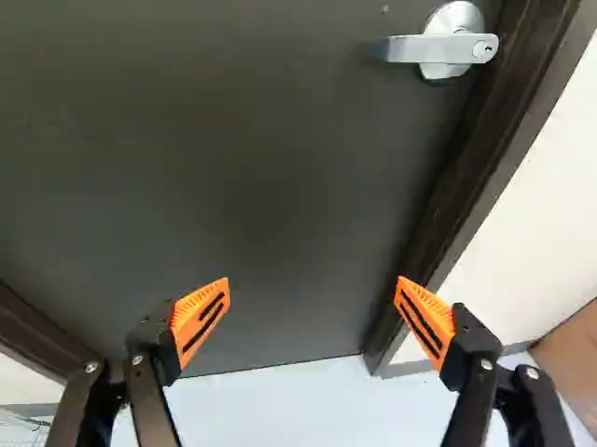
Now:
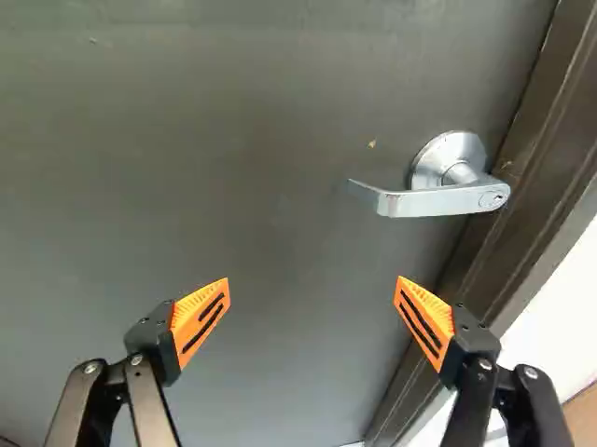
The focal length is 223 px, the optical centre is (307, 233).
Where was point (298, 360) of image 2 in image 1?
[313, 251]
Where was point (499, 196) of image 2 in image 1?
[489, 48]
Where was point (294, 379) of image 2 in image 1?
[308, 272]
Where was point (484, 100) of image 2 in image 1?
out of view
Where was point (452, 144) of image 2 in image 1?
[454, 13]
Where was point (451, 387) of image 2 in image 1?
on the gripper
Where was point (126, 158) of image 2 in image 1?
[181, 16]
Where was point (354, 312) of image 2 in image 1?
[362, 201]
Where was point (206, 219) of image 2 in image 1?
[242, 84]
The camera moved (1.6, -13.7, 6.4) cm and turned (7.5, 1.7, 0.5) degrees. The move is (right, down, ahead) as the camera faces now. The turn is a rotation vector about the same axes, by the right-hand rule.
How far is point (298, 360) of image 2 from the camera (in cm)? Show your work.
Same point in image 1: (313, 251)
Lens distortion: small
Without the rotation = (313, 251) rotated by (-7.5, -1.7, -0.5) degrees = (307, 281)
Shift in y = 281 − 360 = -79 px
Pixels from centre = 281 − 233 = 48 px
Depth = (focal length × move down − pixels from centre × move ahead) ÷ shift = (223 × (-13.7) − 48 × 6.4) ÷ (-79) = (-3055.1 − 307.2) ÷ (-79) = -3362.3 ÷ (-79) = 42.6 cm
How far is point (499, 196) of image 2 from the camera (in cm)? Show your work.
Same point in image 1: (489, 48)
Lens distortion: too large to triangulate
Depth by eye ≈ 19.8 cm
